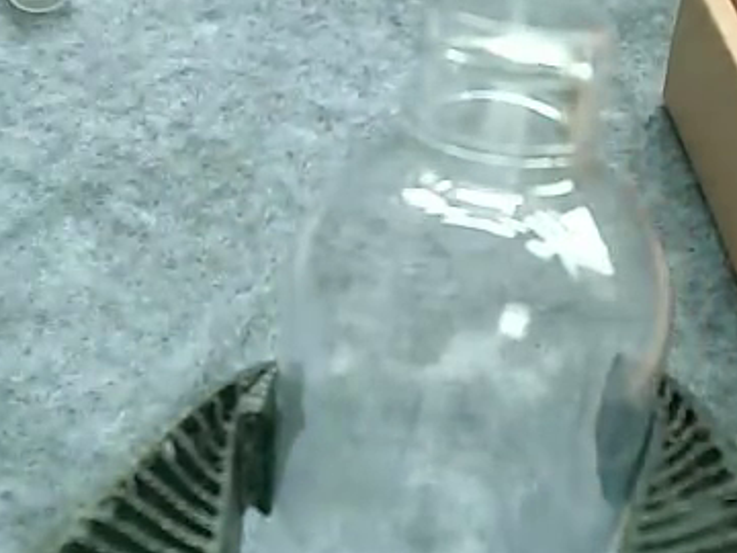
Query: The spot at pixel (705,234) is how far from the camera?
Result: 20.5 cm.
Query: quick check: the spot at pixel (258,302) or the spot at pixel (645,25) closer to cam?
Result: The spot at pixel (258,302).
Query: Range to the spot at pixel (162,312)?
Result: 20.4 cm.
